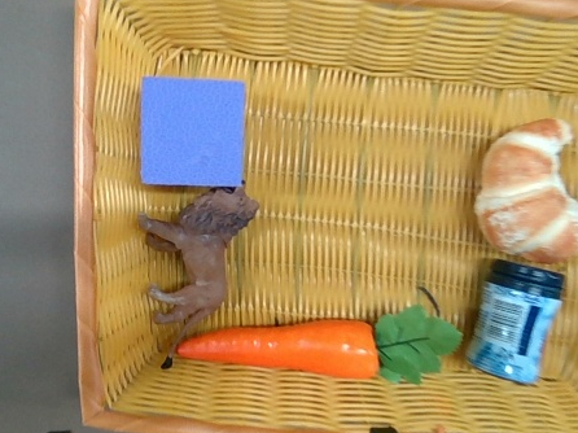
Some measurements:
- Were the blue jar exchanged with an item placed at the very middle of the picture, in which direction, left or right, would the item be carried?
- Right.
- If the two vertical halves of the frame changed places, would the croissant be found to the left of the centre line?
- Yes.
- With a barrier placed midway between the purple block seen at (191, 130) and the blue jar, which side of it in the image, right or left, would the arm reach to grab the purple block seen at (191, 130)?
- Left.
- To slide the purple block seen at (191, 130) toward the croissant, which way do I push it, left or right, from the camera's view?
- Right.
